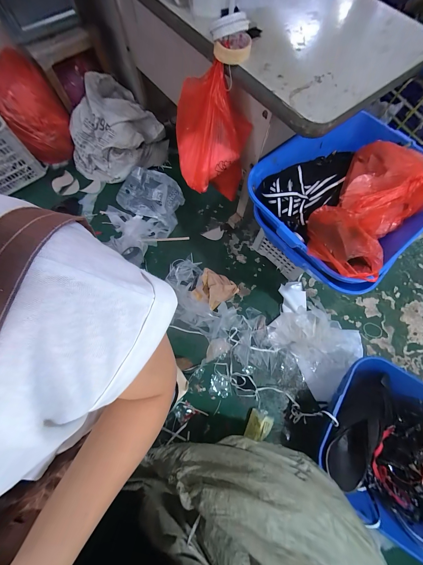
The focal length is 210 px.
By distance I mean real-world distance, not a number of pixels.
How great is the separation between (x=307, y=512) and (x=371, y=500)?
469 mm

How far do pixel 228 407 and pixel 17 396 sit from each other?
977 mm

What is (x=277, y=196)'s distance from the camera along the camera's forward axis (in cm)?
69.8

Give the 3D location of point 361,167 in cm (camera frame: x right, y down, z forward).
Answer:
(48.9, -37.7, 69.7)

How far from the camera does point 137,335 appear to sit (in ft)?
0.56

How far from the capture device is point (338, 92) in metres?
0.52

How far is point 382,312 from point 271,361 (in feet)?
2.01

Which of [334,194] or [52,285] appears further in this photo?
[334,194]

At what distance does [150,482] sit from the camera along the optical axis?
2.304 ft

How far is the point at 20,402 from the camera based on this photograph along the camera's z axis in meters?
0.12

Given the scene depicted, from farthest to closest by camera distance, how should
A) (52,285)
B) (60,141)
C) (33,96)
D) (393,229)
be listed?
(60,141) → (33,96) → (393,229) → (52,285)

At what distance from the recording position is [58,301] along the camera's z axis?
0.12 meters

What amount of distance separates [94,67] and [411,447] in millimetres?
1983

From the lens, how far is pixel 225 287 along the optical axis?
1.04 m

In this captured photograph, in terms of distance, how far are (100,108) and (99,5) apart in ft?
1.02

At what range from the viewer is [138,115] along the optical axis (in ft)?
3.34

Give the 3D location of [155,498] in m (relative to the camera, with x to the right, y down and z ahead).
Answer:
(-0.172, 0.659, 0.650)

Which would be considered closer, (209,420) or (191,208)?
(209,420)

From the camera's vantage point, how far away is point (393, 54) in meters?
0.56

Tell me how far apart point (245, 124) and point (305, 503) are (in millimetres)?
1050

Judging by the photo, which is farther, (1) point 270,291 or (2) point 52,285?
(1) point 270,291

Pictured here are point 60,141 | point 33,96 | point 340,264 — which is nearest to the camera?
point 340,264

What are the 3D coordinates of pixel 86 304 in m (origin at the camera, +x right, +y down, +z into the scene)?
(-0.075, 0.013, 0.128)
